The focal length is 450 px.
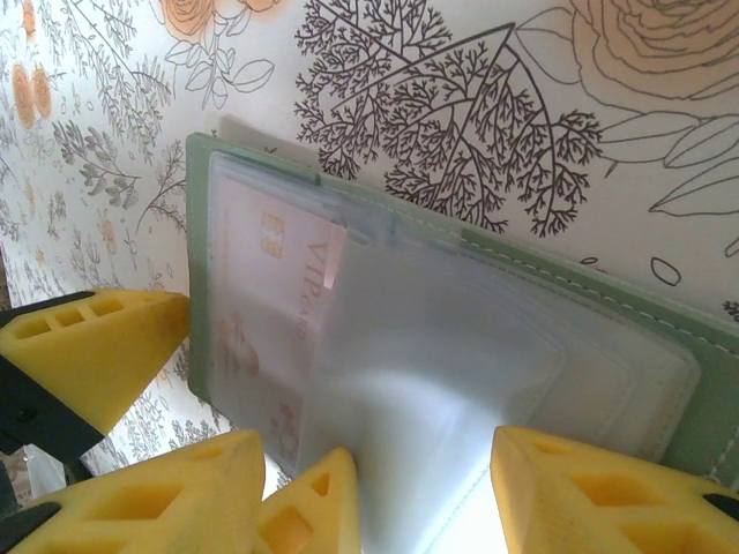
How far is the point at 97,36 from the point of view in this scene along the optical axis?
0.20 meters

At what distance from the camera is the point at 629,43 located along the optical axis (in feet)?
0.24

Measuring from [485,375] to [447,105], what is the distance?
0.06 metres

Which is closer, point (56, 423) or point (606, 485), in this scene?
point (606, 485)

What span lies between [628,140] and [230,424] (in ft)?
0.57

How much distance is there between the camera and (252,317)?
14.7 centimetres

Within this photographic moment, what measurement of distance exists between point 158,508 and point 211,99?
0.13 meters

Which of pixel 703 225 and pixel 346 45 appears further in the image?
pixel 346 45

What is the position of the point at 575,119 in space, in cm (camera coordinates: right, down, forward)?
(3.6, -2.8, 8.0)

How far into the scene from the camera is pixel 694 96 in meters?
0.07

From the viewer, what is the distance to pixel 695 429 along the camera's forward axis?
75mm

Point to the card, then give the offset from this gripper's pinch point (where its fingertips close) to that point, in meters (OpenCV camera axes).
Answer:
(273, 311), offset (-0.032, -0.025, 0.046)

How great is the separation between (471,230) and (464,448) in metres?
0.05

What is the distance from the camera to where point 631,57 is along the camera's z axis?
73 millimetres

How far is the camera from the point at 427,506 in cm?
11.2

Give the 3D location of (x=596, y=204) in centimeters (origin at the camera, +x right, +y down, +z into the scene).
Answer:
(4.0, -1.3, 8.0)

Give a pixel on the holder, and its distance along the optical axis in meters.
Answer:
(624, 311), 0.079 meters

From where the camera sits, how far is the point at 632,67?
0.07 meters

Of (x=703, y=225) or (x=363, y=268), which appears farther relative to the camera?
(x=363, y=268)
